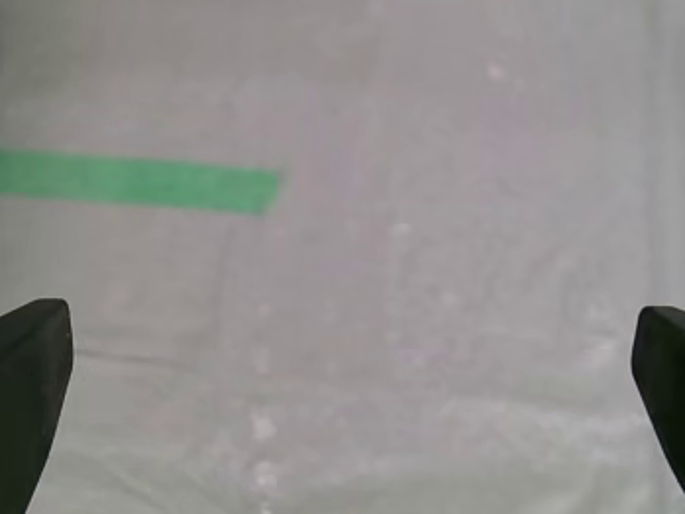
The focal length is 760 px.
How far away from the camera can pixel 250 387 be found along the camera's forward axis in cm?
30.6

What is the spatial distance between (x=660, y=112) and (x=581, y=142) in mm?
39

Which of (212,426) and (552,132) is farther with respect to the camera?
(552,132)

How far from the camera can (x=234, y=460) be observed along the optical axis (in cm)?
30.2

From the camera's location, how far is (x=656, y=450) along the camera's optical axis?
32.3 centimetres

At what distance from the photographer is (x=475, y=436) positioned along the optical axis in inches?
12.39

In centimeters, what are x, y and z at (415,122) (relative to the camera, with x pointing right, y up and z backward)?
(3.1, 5.8, -32.4)

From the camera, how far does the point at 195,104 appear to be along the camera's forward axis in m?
0.313

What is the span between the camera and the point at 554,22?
1.100ft

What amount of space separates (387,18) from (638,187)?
5.14 inches

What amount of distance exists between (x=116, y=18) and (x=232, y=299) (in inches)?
5.12

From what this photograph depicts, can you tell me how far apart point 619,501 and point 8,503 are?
11.19 inches

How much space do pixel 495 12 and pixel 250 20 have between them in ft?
0.355

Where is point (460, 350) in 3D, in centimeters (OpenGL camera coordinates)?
(4.7, -3.8, -31.8)

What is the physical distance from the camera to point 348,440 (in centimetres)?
30.9

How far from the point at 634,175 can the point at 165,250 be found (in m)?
0.202

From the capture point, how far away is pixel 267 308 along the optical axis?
0.309 m

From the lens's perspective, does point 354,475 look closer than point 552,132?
Yes

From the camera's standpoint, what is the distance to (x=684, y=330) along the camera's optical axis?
0.327 ft

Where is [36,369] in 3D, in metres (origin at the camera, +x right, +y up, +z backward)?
(-0.038, -0.014, -0.092)

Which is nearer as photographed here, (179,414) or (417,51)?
(179,414)
